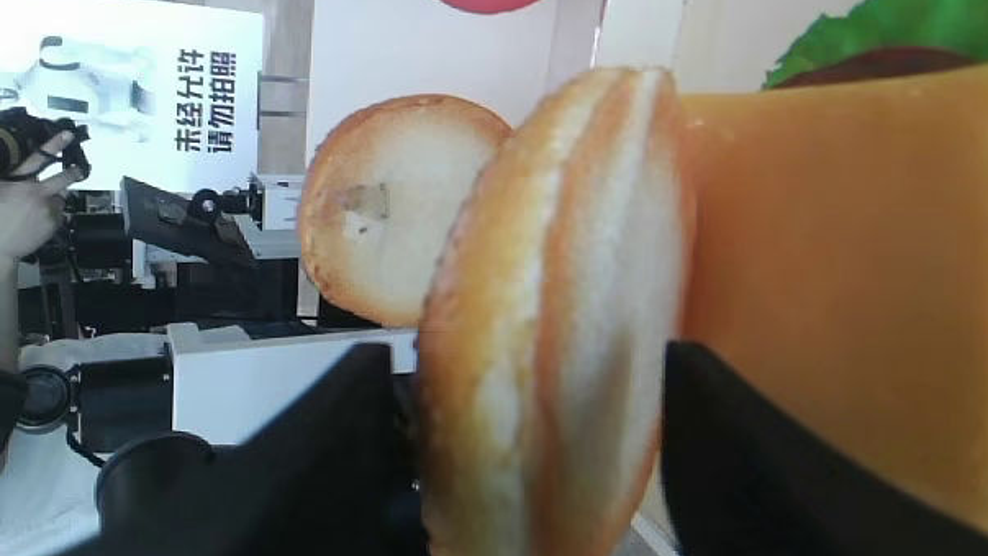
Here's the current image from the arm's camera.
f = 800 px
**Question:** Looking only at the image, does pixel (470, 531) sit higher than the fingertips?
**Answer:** no

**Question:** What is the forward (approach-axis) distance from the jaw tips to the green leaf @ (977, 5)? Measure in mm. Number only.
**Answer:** 51

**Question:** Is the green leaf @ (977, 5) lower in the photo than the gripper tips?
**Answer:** no

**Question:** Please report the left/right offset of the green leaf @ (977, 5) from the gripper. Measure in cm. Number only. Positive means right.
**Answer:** 8.5

